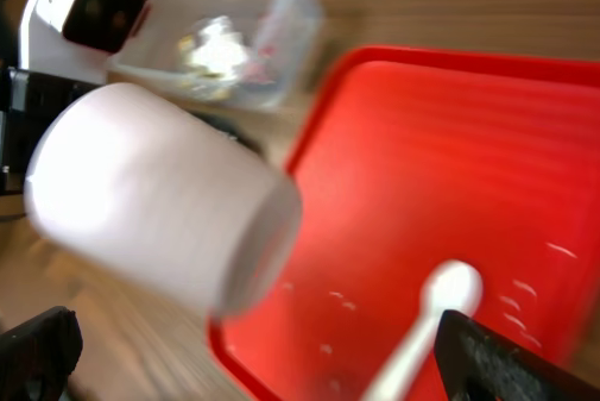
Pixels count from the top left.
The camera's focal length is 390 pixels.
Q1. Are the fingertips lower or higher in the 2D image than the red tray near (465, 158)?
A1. lower

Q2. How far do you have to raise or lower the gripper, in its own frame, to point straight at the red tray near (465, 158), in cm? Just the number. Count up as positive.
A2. -6

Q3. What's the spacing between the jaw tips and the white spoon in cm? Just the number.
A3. 29

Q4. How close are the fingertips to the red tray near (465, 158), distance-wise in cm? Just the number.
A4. 34

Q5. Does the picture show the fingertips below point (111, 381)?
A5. no

